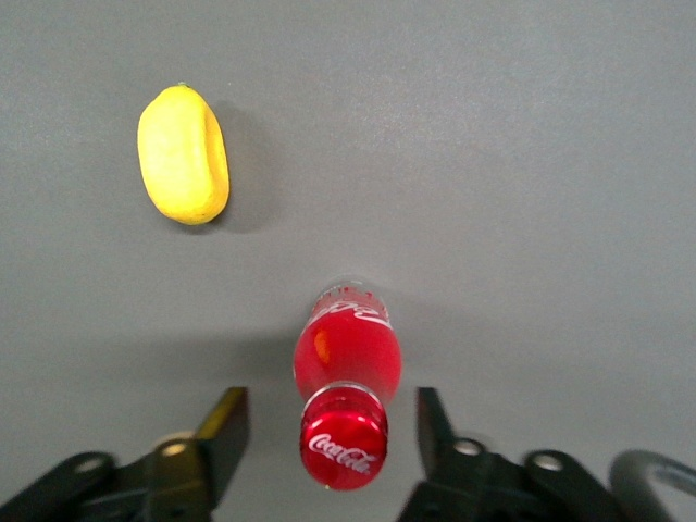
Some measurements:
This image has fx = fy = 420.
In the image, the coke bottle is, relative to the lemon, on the right.
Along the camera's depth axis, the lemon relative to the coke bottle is farther.
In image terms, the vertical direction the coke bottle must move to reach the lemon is up.
